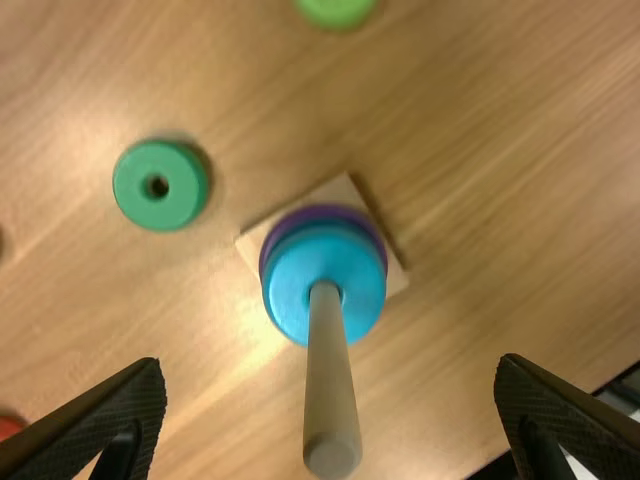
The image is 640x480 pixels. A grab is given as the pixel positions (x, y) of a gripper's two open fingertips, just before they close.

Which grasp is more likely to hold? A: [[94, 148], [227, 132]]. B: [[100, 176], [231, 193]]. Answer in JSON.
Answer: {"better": "B", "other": "slips"}

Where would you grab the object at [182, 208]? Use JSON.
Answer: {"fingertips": [[153, 124], [178, 244]]}

